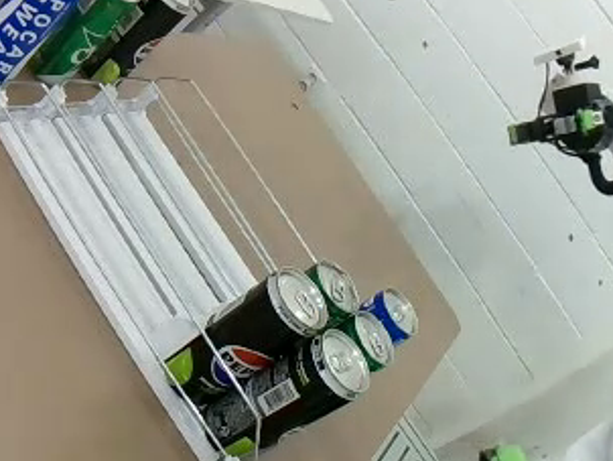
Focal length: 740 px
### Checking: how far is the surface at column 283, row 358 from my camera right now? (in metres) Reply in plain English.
In this image, the depth of the surface at column 283, row 358 is roughly 0.546 metres.

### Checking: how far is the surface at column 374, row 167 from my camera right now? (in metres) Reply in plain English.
In this image, the depth of the surface at column 374, row 167 is roughly 2.229 metres.

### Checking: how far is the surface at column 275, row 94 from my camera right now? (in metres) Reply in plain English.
In this image, the depth of the surface at column 275, row 94 is roughly 1.126 metres.

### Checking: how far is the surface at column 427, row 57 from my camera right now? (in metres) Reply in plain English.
In this image, the depth of the surface at column 427, row 57 is roughly 2.107 metres.

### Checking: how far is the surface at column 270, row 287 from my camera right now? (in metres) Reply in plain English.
In this image, the depth of the surface at column 270, row 287 is roughly 0.530 metres.

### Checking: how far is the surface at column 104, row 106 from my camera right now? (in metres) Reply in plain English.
In this image, the depth of the surface at column 104, row 106 is roughly 0.730 metres.

